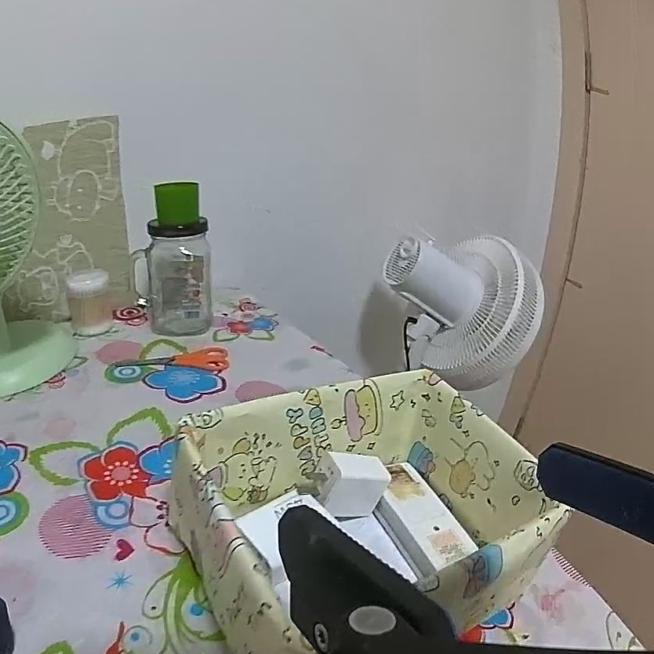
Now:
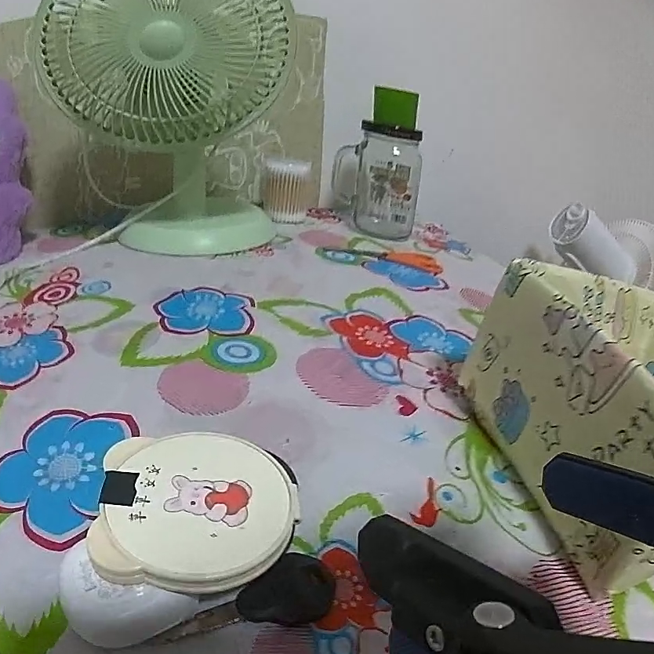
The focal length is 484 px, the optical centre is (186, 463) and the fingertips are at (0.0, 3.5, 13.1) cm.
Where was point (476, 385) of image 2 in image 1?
[179, 526]
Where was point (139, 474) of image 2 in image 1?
out of view
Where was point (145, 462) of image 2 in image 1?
out of view
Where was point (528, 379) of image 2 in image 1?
[198, 532]
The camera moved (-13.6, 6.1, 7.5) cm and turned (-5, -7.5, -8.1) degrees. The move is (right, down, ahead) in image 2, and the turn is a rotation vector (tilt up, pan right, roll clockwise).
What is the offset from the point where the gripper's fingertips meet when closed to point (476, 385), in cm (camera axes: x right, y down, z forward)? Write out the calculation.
In image 1: (179, 526)
Lens distortion: too large to triangulate
Depth ≈ 24.2 cm
Right of the camera ≈ 16.8 cm
Down from the camera ≈ -4.5 cm
Offset = (right, down, depth) - fingertips = (16.8, -4.5, 24.2) - (0.0, 3.5, 13.1) = (16.8, -8.0, 11.1) cm
If I closed now, would that point be between the fingertips? no
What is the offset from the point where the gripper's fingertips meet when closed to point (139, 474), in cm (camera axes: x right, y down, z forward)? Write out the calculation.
In image 1: out of view, so can't triangulate
Depth ≈ 19.0 cm
Right of the camera = (x - centre x) · depth / focal length = (139 - 186) · 19.0 / 484 = -1.8 cm
Down from the camera = (y - centre y) · depth / focal length = (474 - 463) · 19.0 / 484 = 0.4 cm
Offset = (right, down, depth) - fingertips = (-1.8, 0.4, 19.0) - (0.0, 3.5, 13.1) = (-1.8, -3.1, 5.9) cm
If I closed now, would that point be between the fingertips? no
